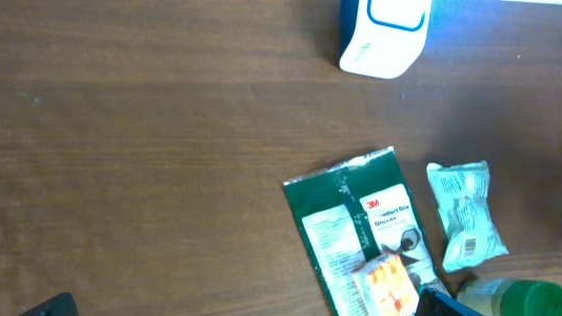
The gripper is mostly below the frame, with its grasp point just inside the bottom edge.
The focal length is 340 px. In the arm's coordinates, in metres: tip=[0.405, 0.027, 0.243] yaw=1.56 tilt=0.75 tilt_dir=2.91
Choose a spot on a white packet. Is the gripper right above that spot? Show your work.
White packet: pixel (460, 182)
Going straight down, the gripper lands at: (197, 292)
Offset right in the picture ≈ 0.286 m
Offset up in the picture ≈ 0.120 m
Picture right, in the arm's axes = (cos(yaw), sin(yaw)) = (cos(1.56), sin(1.56)) = (0.011, 1.000)
Picture up, in the arm's axes = (-sin(yaw), cos(yaw)) = (-1.000, 0.011)
Move = offset right × picture right + offset up × picture up = 0.286 × (0.011, 1.000) + 0.120 × (-1.000, 0.011) = (-0.117, 0.287) m
Target = tip + move = (0.405, 0.027) + (-0.117, 0.287) = (0.288, 0.314) m
Length of the move = √((-0.117)² + 0.287²) = 0.310 m
Lined up (within 0.02 m)? 0.310 ≥ 0.02, so no
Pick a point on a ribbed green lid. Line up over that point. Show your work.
Ribbed green lid: pixel (539, 309)
Going straight down, the gripper lands at: (197, 292)
Offset right in the picture ≈ 0.313 m
Offset up in the picture ≈ -0.014 m
Picture right, in the arm's axes = (cos(yaw), sin(yaw)) = (cos(1.56), sin(1.56)) = (0.011, 1.000)
Picture up, in the arm's axes = (-sin(yaw), cos(yaw)) = (-1.000, 0.011)
Move = offset right × picture right + offset up × picture up = 0.313 × (0.011, 1.000) + (-0.014) × (-1.000, 0.011) = (0.017, 0.313) m
Target = tip + move = (0.405, 0.027) + (0.017, 0.313) = (0.422, 0.340) m
Length of the move = √(0.017² + 0.313²) = 0.313 m
Lined up to begin with (within 0.02 m)? 0.313 ≥ 0.02, so no
